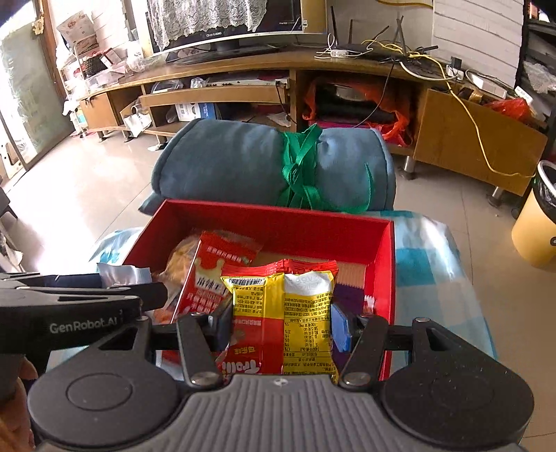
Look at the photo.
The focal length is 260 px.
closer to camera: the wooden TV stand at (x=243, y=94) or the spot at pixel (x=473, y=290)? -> The spot at pixel (x=473, y=290) is closer to the camera.
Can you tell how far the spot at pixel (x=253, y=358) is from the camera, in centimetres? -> The camera is 11.4 centimetres from the spot at pixel (x=253, y=358).
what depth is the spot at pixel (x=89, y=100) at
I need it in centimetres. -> Depth: 107.3 centimetres.
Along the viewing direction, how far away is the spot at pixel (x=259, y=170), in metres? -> About 0.344 metres.
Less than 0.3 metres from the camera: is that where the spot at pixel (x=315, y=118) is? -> no
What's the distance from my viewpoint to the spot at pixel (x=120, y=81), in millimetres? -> Depth: 939 millimetres.
